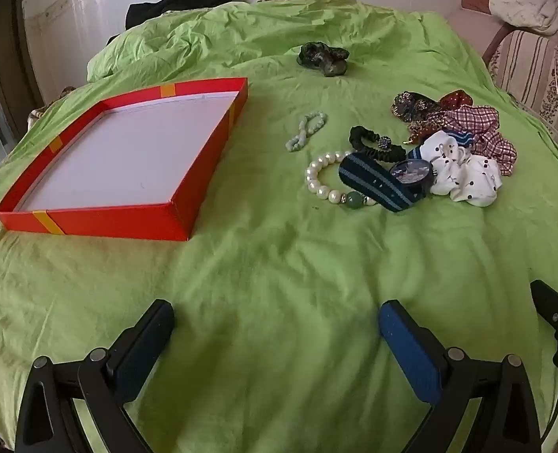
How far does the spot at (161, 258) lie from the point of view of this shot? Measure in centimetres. 12.2 cm
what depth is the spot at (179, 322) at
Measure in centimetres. 9.6 cm
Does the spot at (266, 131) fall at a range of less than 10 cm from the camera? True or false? false
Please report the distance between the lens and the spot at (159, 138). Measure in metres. 0.217 m
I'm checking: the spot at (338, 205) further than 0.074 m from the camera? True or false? true
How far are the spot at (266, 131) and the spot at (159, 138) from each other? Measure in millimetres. 110 mm
